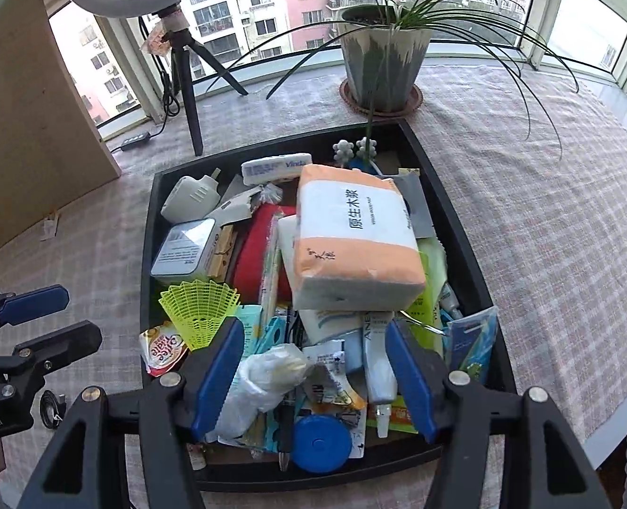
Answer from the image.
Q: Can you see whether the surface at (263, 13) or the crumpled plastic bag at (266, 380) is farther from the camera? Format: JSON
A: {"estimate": "surface at (263, 13)"}
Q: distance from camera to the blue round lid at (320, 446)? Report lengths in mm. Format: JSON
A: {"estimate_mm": 181}
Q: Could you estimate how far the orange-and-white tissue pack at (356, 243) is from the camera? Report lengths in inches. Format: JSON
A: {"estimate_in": 7.0}
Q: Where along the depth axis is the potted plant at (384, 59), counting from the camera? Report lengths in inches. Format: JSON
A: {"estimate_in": 11.6}
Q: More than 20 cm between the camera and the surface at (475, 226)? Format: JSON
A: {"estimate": true}
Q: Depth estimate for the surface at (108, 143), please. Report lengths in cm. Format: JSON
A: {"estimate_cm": 43.9}
